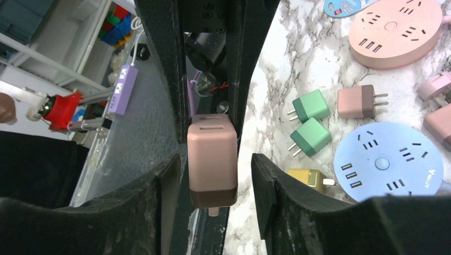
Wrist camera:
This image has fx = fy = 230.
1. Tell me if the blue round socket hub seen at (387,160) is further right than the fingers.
Yes
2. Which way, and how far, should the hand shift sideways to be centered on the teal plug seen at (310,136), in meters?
About 0.130 m right, I think.
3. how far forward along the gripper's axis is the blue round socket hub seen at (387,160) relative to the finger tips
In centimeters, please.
The blue round socket hub seen at (387,160) is 6.0 cm ahead.
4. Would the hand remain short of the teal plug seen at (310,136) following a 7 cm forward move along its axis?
Yes
